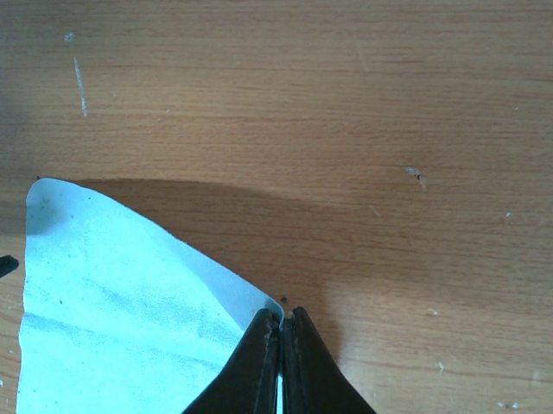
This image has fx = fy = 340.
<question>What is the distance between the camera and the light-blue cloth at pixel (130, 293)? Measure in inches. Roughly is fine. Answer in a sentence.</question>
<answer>Along the camera's viewing axis, the light-blue cloth at pixel (130, 293) is 5 in out.</answer>
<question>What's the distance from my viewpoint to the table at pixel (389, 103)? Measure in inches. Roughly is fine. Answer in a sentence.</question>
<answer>The table at pixel (389, 103) has a depth from the camera of 4 in.</answer>
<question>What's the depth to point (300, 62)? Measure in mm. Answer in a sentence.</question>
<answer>Point (300, 62) sits 114 mm from the camera.</answer>
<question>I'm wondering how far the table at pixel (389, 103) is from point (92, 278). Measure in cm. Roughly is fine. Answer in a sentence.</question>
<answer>The 3D distance between point (92, 278) and the table at pixel (389, 103) comes to 13 cm.</answer>
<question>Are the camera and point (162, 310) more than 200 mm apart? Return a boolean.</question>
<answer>False</answer>
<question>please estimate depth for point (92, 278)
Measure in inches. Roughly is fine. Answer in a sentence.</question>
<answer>Point (92, 278) sits 6 in from the camera.</answer>
